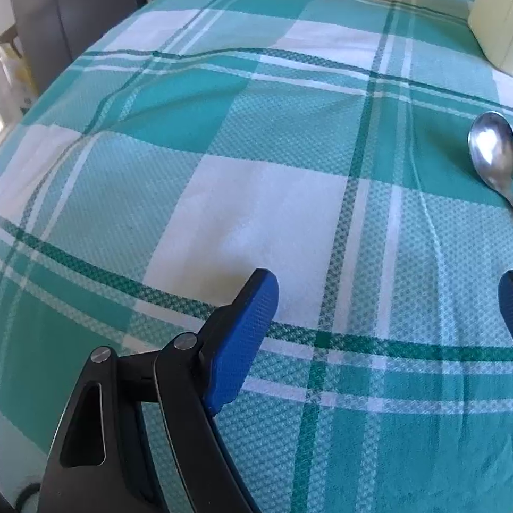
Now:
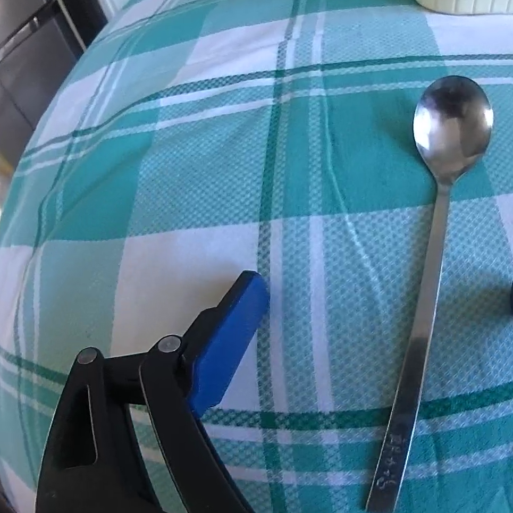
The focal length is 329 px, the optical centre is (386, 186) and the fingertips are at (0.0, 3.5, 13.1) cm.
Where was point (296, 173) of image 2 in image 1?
[385, 151]
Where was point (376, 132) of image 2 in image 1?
[447, 142]
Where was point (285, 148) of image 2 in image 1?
[376, 130]
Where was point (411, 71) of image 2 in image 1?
[477, 108]
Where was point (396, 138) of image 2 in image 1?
[461, 152]
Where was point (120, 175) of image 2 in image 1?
[207, 101]
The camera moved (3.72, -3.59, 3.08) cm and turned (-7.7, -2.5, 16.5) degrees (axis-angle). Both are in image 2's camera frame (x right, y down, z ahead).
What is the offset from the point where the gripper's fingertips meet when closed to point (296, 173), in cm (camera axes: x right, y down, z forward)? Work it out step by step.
Same point in image 1: (385, 151)
Lens distortion: small
Without the rotation = (385, 151) rotated by (7.7, 2.5, -16.5) degrees = (383, 106)
Shift in x = 383 - 296 = 87 px
Pixels from centre = 383 - 386 = -3 px
Depth = (focal length * move right - pixels from centre * move ahead) / shift = (329 * 3.72 - (-3) * 3.08) / 87 = (1223.88 - (-9.24)) / 87 = 1233.12 / 87 = 14.2 cm
Right of the camera = (x - centre x) * depth / focal length = (296 - 386) * 14.2 / 329 = -3.9 cm
Down from the camera = (y - centre y) * depth / focal length = (173 - 186) * 14.2 / 329 = -0.6 cm
From the fingertips = (right, down, depth) - fingertips = (-3.9, -0.6, 14.2) - (0.0, 3.5, 13.1) = (-3.9, -4.1, 1.1) cm
Is that point where the fingertips would close? no
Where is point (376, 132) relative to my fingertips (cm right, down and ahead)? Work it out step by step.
Same point in image 1: (447, 142)
Lens distortion: small
Without the rotation = (447, 142) rotated by (7.7, 2.5, -16.5) degrees = (442, 77)
Shift in x = 442 - 376 = 66 px
Pixels from centre = 442 - 386 = 56 px
Depth = (focal length * move right - pixels from centre * move ahead) / shift = (329 * 3.72 - 56 * 3.08) / 66 = (1223.88 - 172.48) / 66 = 1051.4 / 66 = 15.9 cm
Right of the camera = (x - centre x) * depth / focal length = (376 - 386) * 15.9 / 329 = -0.5 cm
Down from the camera = (y - centre y) * depth / focal length = (132 - 186) * 15.9 / 329 = -2.6 cm
From the fingertips = (right, down, depth) - fingertips = (-0.5, -2.6, 15.9) - (0.0, 3.5, 13.1) = (-0.5, -6.1, 2.8) cm
Is that point where the fingertips would close? no
